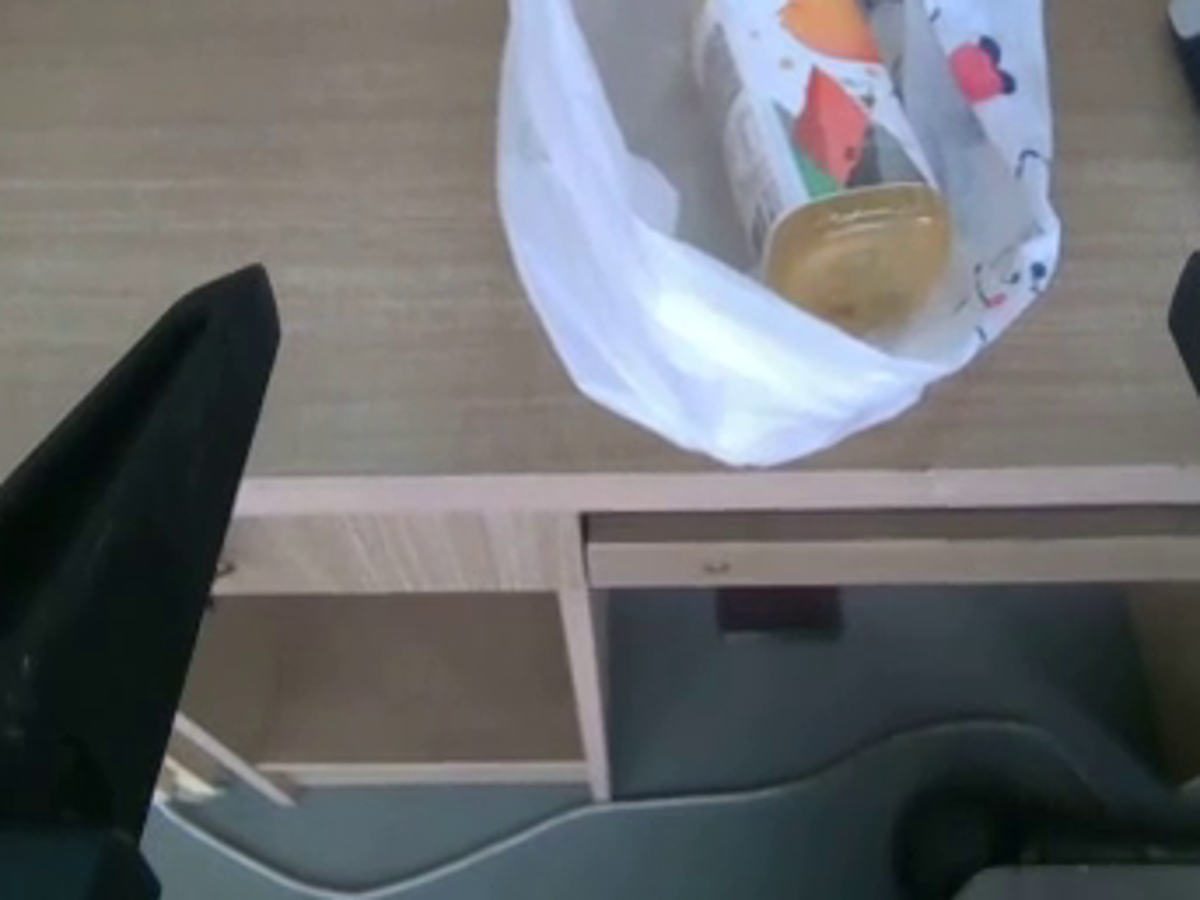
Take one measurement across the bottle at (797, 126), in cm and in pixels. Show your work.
True size ≈ 6.0 cm
Edge pixels: (729, 156), (889, 87)
Size in pixels = √((889 - 729)² + (156 - 87)²) = 174 px
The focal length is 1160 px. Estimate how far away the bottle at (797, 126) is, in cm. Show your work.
Distance from the camera = focal length · true size / size in pixels = 1160 · 6.0 / 174 = 40.0 cm
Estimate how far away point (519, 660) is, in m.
0.960
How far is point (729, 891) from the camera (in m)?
0.980
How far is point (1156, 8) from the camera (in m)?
0.516
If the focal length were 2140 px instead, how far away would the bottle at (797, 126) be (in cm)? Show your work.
Distance from the camera = focal length · true size / size in pixels = 2140 · 6.0 / 174 = 73.8 cm
